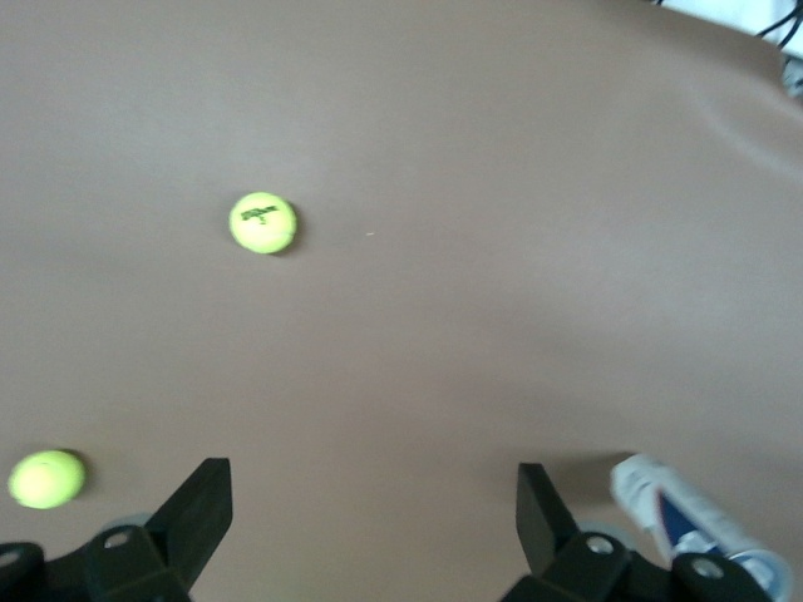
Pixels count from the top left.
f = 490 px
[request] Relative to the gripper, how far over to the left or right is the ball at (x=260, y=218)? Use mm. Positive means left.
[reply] 149
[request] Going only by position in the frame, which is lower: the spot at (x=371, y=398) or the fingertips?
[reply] the fingertips
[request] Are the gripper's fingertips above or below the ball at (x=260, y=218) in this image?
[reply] below
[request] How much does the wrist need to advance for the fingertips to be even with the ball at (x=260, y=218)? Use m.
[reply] 0.380
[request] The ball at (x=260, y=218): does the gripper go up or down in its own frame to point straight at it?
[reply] up
